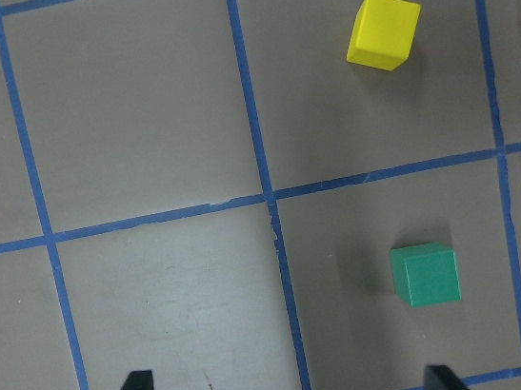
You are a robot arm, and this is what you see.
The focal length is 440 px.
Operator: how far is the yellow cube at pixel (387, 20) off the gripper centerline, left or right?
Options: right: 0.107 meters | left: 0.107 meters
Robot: right: 0.107 meters
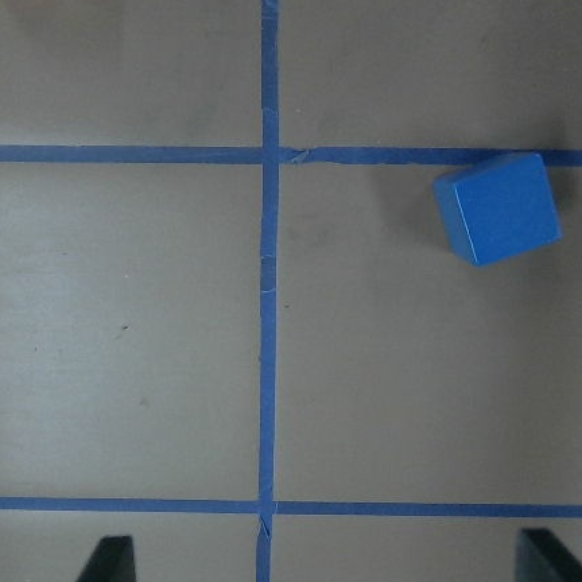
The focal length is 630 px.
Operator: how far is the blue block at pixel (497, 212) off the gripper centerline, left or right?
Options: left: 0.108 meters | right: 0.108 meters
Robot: right: 0.108 meters
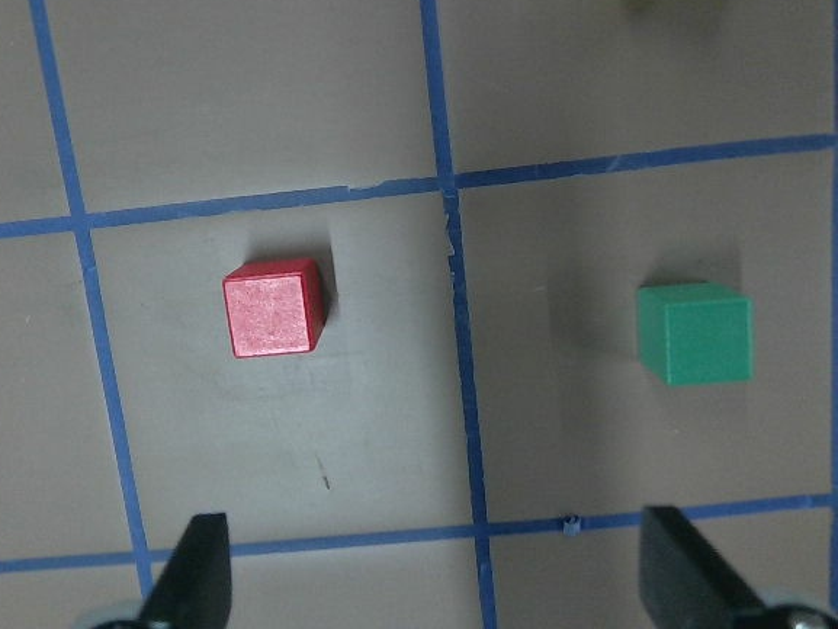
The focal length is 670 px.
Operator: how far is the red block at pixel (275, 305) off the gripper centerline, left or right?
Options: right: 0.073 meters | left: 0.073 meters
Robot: left: 0.073 meters
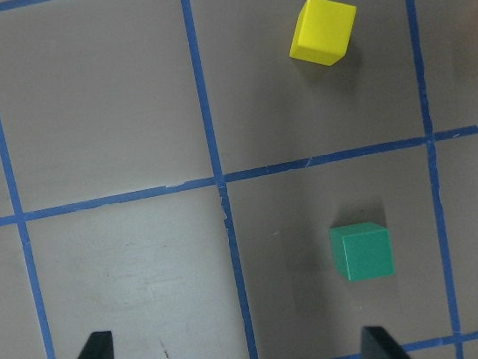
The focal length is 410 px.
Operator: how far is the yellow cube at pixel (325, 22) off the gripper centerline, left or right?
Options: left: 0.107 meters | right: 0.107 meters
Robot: right: 0.107 meters
